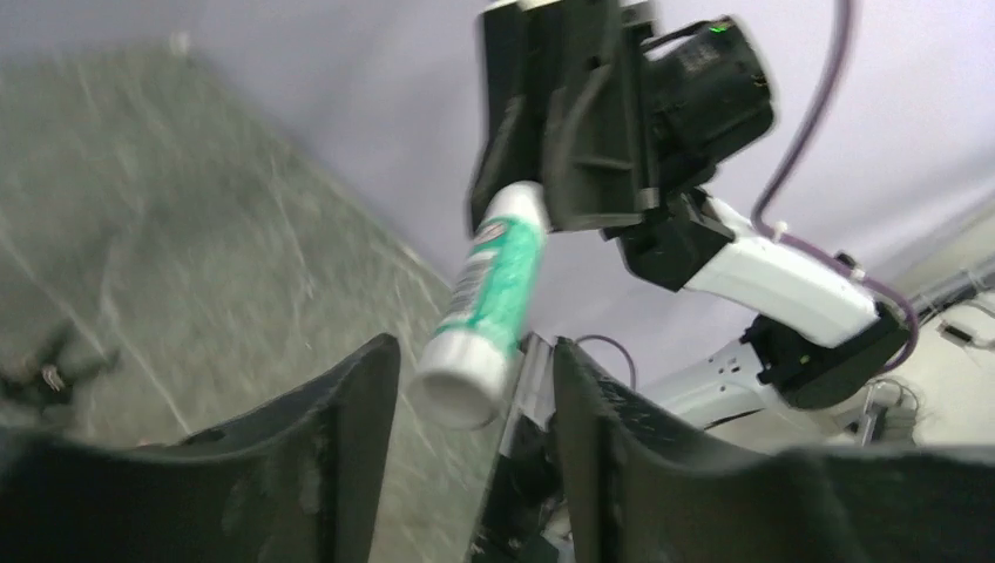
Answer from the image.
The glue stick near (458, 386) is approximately 1.8 cm in width.
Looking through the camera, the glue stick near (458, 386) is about 10.3 cm away.
